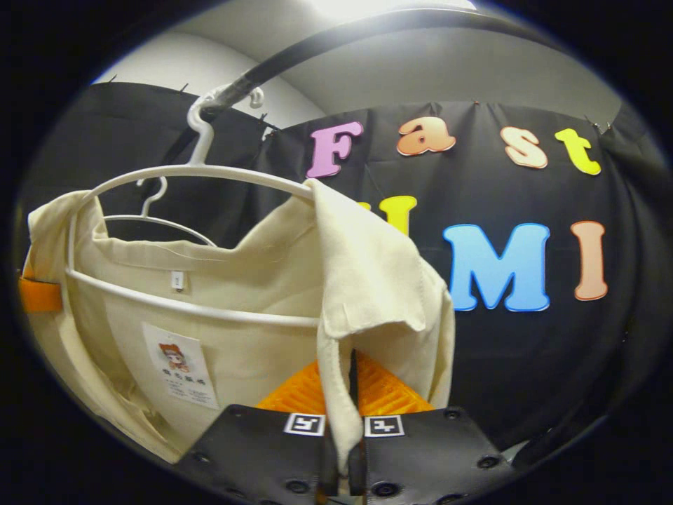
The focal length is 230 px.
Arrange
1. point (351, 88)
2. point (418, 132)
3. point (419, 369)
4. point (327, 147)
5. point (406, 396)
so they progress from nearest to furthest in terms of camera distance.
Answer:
point (406, 396), point (419, 369), point (418, 132), point (327, 147), point (351, 88)

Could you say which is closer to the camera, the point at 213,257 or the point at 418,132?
the point at 213,257

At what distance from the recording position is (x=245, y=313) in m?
0.130

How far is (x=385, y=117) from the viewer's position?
0.770m

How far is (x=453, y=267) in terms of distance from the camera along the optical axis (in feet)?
1.857

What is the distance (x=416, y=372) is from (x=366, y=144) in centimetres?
88.2

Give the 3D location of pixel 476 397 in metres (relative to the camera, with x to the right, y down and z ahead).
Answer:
(0.404, 0.485, 0.426)

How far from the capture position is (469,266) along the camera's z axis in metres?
0.544

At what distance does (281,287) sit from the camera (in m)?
0.140

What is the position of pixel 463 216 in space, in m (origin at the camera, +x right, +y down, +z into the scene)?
(0.372, -0.124, 0.579)

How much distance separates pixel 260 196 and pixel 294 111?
1.818 metres

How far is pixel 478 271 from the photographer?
52.9cm

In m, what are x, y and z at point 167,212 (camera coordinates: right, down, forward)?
(-0.790, -0.213, 0.809)

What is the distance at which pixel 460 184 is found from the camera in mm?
596

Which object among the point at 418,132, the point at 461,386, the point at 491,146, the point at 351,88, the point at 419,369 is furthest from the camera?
the point at 351,88

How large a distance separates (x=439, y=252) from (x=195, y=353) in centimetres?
62.4

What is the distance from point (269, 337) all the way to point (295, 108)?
272.0 centimetres

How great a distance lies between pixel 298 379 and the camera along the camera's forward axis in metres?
0.099

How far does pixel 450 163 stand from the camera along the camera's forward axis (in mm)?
621

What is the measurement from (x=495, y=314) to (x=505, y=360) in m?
0.165

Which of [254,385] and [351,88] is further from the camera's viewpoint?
[351,88]

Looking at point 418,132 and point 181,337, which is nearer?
point 181,337

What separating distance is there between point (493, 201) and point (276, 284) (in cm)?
67.8
